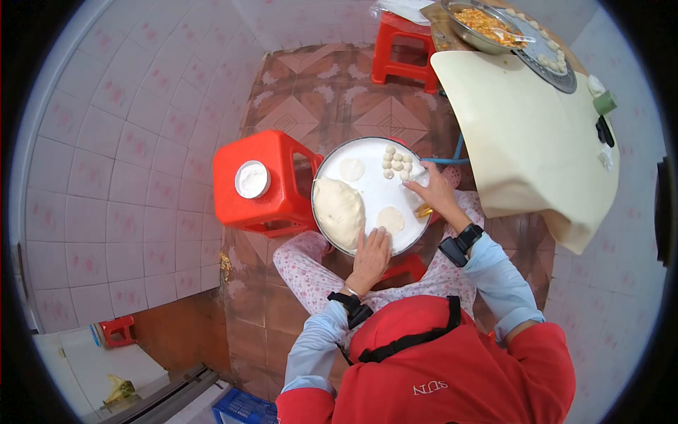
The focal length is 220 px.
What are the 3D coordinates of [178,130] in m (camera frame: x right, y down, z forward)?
(-0.725, -0.365, 0.713)

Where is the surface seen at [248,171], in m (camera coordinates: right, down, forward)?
(-0.280, -0.122, 0.605)

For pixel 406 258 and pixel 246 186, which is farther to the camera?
pixel 406 258

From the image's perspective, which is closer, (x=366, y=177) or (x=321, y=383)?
(x=321, y=383)

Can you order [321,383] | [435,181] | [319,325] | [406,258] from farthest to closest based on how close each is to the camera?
[406,258], [435,181], [319,325], [321,383]

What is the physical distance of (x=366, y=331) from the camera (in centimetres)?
42.8

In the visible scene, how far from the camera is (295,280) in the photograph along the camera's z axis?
1.897 feet

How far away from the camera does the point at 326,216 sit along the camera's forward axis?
1.832 ft

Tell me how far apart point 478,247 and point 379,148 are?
37.5cm

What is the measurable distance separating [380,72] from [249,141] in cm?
87.6

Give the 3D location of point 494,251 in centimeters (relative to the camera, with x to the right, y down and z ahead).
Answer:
(29.0, 7.3, 33.5)

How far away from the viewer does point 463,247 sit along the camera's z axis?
1.263ft

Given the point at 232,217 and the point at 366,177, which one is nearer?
the point at 366,177

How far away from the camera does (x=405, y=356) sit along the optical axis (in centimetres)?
28.2

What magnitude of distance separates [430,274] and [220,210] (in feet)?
2.28

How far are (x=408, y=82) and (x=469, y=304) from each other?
122.1 cm

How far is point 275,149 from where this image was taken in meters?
0.65

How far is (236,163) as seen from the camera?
2.177 feet

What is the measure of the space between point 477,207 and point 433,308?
1.076 ft

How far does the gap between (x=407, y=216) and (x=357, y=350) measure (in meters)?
0.36

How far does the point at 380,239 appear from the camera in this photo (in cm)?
52.7

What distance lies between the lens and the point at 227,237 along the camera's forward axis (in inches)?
45.27

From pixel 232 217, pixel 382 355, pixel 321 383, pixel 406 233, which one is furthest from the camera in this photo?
pixel 232 217
